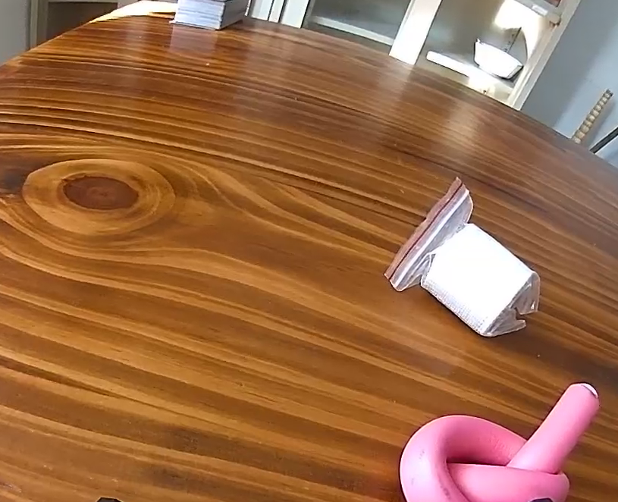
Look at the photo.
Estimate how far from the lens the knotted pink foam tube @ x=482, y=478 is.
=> roughly 124 mm
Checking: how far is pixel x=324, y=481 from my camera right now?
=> roughly 133 mm
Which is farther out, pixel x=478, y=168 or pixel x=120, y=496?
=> pixel x=478, y=168
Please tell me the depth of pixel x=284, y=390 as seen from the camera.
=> roughly 156 mm
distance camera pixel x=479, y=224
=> roughly 284 mm
